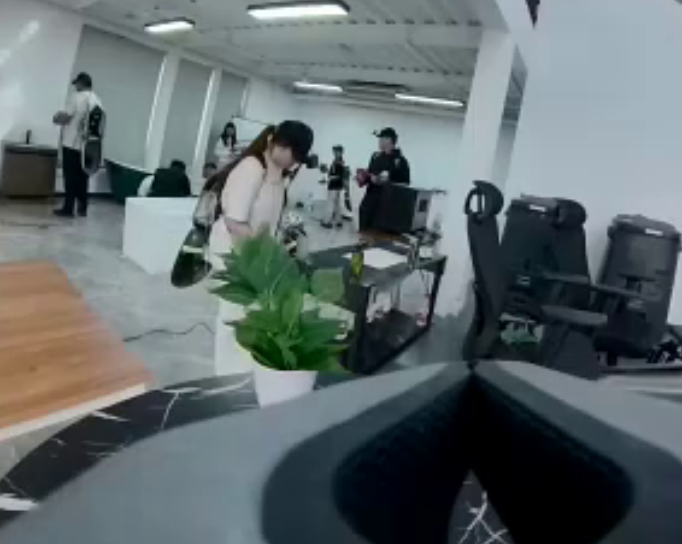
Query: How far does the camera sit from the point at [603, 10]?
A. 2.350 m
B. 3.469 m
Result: A
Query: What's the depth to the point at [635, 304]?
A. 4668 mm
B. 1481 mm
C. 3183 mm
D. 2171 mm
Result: D
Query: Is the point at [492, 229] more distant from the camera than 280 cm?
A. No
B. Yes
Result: A
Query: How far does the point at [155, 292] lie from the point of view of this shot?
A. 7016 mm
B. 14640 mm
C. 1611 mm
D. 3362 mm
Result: D
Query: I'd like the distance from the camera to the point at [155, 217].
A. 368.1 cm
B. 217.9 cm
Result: A
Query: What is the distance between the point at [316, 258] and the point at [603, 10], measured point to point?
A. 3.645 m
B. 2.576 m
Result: A
